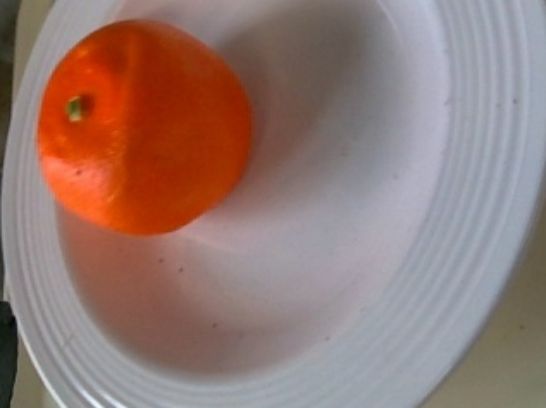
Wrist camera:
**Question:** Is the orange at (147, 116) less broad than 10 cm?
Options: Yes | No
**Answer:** Yes

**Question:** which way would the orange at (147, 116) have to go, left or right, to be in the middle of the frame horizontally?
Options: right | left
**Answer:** right

